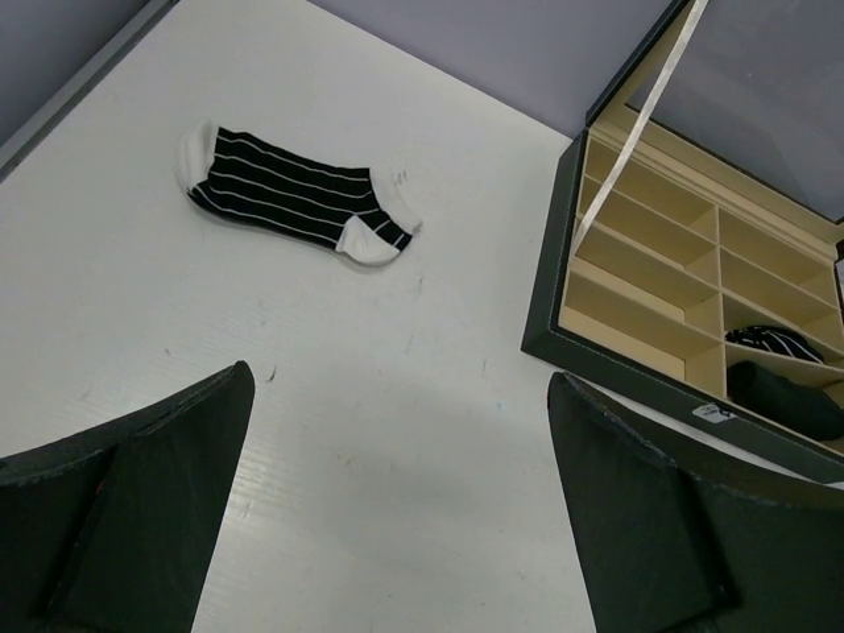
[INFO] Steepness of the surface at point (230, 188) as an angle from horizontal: 9°
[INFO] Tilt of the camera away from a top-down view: 32°
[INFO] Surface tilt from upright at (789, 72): 2°
